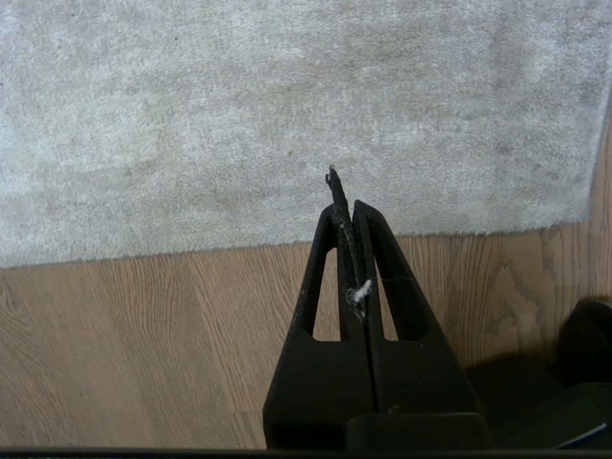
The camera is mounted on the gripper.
### What's the distance from my viewpoint to the spot at [132, 149]? Report lengths in mm. Digits only.
475

### Give me the range from the camera to the spot at [158, 323]. Report lengths in mm. Digits only.
580

### Looking at this photo, is the spot at [134, 313] or the spot at [183, 204] farther from where the picture was taken?
spot at [134, 313]

### Camera distance of the spot at [315, 139]? Report lengths in mm. Digits only.
455

### What is the distance between the camera and the spot at [136, 92]? Report lengths in mm. Digits only.
449

### What's the range from the camera to the spot at [598, 334]? Report lengths in mm. Digits only.
464

